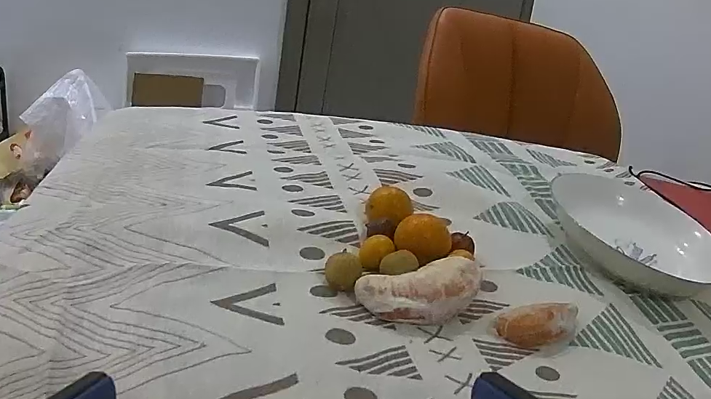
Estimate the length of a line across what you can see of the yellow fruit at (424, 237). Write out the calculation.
Actual span ≈ 4.2 cm
Edges: (400, 222), (448, 252)
Span in pixels = √((448 - 400)² + (252 - 222)²) = 57 px
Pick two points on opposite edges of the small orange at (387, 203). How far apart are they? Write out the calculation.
Actual span ≈ 3.6 cm
Edges: (366, 203), (412, 204)
Span in pixels = √((412 - 366)² + (204 - 203)²) = 46 px
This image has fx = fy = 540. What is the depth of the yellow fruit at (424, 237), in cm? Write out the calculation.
Distance from the camera = focal length × actual span / span in pixels = 540 × 4.2 / 57 = 39.8 cm
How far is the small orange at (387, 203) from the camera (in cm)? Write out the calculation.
Distance from the camera = focal length × actual span / span in pixels = 540 × 3.6 / 46 = 42.3 cm
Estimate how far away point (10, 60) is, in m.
1.668
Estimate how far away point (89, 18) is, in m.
1.640
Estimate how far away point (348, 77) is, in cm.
183.9
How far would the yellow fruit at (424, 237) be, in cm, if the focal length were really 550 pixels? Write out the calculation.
Distance from the camera = focal length × actual span / span in pixels = 550 × 4.2 / 57 = 40.5 cm
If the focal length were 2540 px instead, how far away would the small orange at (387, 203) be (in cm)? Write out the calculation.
Distance from the camera = focal length × actual span / span in pixels = 2540 × 3.6 / 46 = 198.8 cm
